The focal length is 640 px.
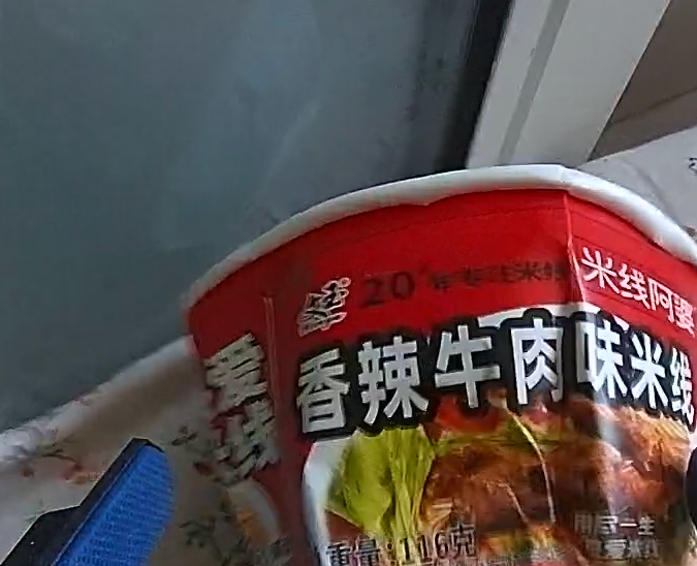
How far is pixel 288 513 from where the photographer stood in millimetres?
109

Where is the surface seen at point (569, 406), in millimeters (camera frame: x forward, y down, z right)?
(99, 21, 36)

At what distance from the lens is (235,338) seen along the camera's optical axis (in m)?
0.13

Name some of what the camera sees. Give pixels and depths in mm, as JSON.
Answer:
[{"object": "noodle cup", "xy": [475, 422], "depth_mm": 102}]

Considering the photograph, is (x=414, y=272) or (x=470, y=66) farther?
(x=470, y=66)

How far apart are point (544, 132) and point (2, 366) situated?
18.6 centimetres

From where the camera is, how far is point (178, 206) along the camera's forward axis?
0.16 meters

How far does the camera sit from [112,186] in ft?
0.46

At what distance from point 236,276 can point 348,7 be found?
6.6 cm

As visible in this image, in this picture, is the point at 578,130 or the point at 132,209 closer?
the point at 132,209

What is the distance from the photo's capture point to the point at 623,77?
204 mm

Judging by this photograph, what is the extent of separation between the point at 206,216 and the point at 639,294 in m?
0.11

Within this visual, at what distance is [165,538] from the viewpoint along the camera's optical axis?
0.16 metres

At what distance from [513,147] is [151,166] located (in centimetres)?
11.6

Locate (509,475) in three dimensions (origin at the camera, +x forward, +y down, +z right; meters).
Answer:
(0.098, 0.031, 0.026)

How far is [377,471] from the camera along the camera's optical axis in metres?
0.10

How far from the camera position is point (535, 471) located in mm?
97

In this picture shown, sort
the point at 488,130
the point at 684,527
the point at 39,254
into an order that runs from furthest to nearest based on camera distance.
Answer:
the point at 488,130 → the point at 39,254 → the point at 684,527
